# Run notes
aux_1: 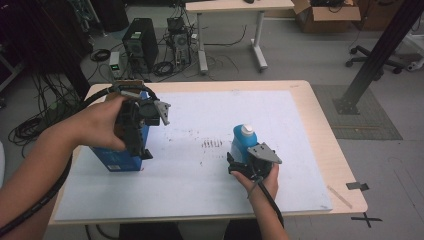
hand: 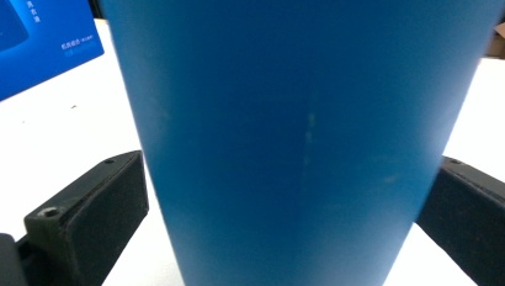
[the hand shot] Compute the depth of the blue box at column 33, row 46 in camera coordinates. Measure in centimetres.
29.4 cm.

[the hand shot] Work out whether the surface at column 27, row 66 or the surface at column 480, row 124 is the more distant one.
The surface at column 27, row 66.

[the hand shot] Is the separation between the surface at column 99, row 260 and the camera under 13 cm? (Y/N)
Y.

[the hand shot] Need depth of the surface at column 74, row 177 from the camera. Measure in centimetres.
19.2 cm.

